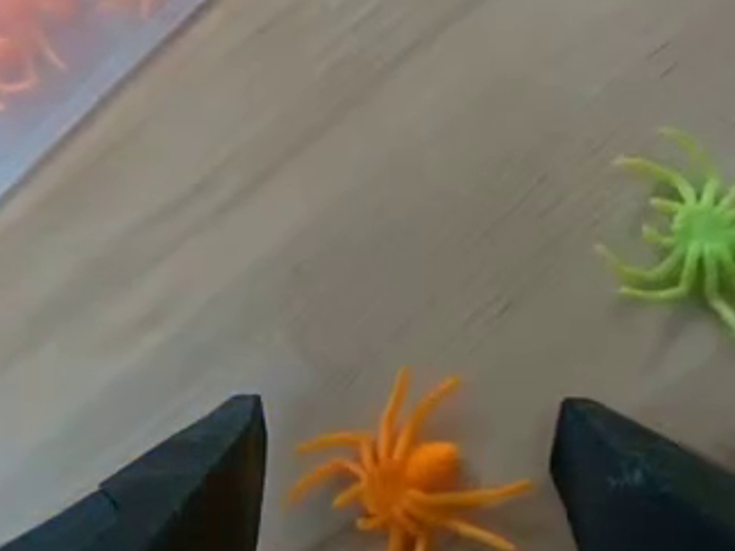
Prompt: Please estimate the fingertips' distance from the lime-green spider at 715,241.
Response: 5.1 cm.

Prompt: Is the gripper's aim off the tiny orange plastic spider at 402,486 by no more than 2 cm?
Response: Yes.

